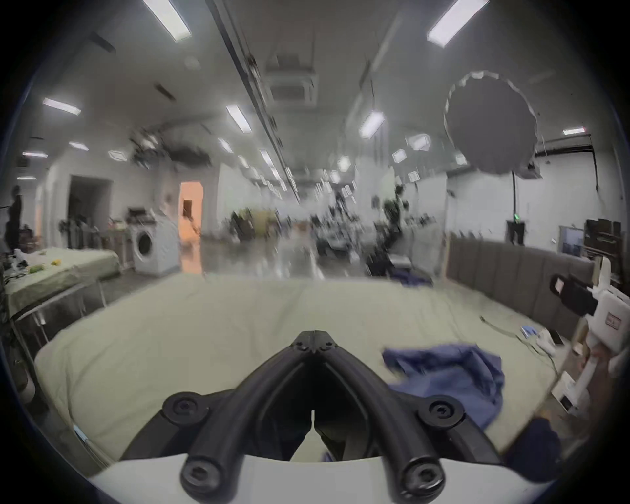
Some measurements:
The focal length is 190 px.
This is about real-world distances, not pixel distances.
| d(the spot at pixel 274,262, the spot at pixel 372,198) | 4.5 m |
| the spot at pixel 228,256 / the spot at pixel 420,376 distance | 4.4 m |
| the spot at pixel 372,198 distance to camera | 6.4 m |
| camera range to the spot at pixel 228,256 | 4.1 m |
